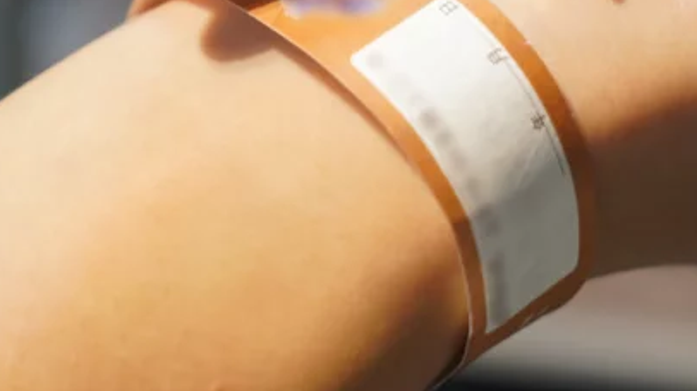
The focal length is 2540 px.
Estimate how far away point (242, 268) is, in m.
0.277
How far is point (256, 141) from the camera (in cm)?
28.4
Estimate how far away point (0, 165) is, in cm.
28.2
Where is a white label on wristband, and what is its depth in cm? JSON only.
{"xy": [486, 148], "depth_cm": 27.7}
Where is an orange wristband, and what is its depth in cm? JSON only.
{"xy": [435, 107], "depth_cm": 27.6}
